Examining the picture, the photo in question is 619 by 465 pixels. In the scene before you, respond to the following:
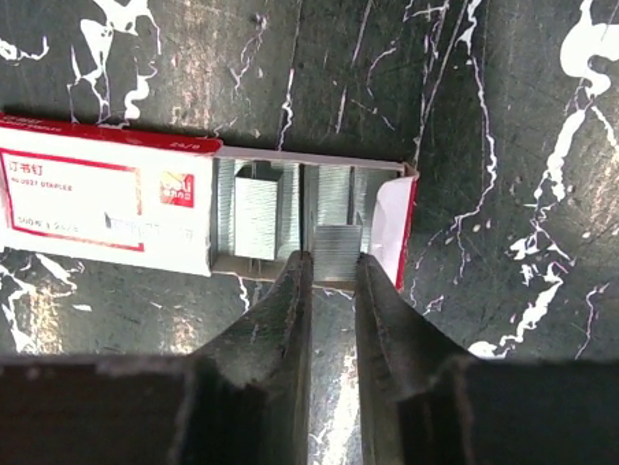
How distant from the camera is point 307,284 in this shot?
0.120 meters

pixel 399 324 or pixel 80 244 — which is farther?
pixel 80 244

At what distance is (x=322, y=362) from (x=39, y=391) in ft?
0.518

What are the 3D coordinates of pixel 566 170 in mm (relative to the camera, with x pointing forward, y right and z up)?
(143, 71, 17)

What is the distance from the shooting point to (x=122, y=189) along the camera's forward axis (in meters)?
0.153

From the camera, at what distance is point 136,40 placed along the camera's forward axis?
145mm

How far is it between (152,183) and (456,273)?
93 millimetres

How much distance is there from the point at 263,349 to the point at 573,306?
11.8cm

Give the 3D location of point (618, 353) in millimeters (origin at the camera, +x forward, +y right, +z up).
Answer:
(168, 99, -39)

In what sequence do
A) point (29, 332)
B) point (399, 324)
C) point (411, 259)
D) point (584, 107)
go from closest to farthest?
point (399, 324) < point (584, 107) < point (411, 259) < point (29, 332)

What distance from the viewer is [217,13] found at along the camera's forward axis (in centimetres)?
13.8

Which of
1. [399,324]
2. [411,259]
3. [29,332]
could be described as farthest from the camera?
[29,332]

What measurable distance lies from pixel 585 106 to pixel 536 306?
6.4 cm

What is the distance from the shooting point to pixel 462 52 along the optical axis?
133 millimetres

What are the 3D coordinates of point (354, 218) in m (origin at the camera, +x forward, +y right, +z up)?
(0.151, 0.013, 0.004)

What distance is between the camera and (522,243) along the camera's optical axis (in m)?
0.155

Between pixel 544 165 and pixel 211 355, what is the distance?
4.21 inches

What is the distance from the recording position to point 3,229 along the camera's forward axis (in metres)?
0.167

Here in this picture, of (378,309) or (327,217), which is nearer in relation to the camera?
(378,309)

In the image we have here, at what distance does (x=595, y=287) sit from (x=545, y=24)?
81 millimetres

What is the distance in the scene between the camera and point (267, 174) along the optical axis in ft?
0.489

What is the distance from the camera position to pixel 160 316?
0.188 m
